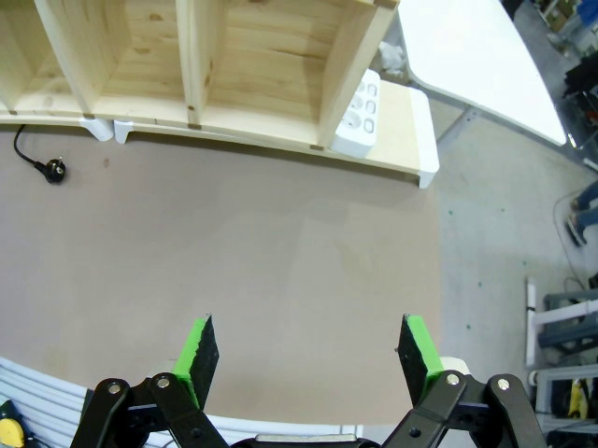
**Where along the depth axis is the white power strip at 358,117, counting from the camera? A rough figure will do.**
About 51 centimeters.

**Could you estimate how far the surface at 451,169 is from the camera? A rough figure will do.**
About 182 centimeters.

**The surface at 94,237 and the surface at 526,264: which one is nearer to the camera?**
The surface at 94,237.

